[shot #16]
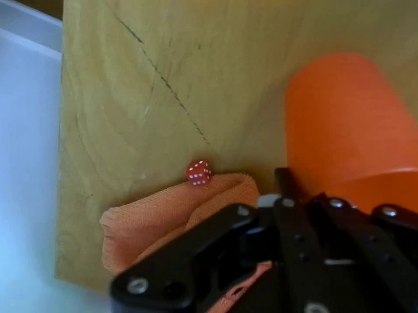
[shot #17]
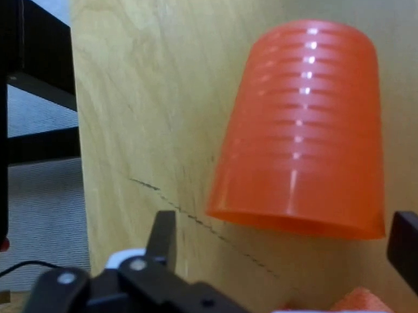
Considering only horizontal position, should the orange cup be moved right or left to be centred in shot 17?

left

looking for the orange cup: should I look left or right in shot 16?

right

